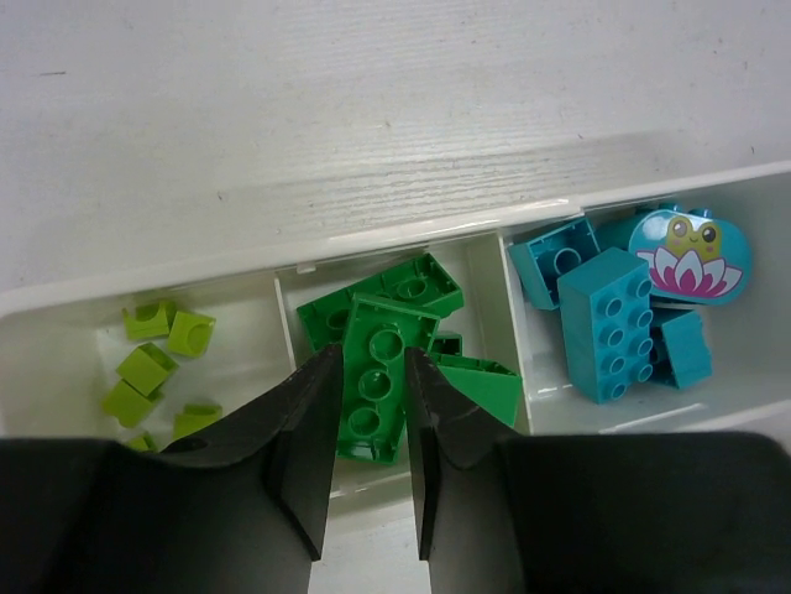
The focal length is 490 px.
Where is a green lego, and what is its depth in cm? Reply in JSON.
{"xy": [386, 327], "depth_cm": 17.6}
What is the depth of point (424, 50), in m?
0.221
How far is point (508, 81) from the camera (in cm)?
22.9
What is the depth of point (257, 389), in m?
0.211
